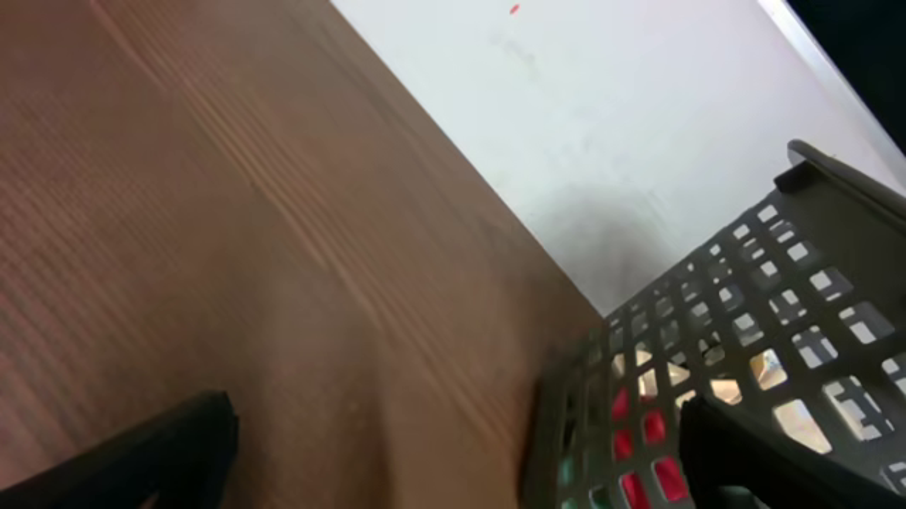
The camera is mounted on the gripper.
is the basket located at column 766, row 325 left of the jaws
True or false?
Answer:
false
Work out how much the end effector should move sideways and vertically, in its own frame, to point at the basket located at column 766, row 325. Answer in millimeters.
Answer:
right: 171 mm, down: 73 mm
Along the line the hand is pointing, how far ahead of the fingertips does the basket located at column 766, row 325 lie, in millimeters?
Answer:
138 mm
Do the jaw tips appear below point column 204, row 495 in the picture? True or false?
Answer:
false
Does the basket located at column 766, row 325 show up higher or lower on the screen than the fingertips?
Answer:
higher
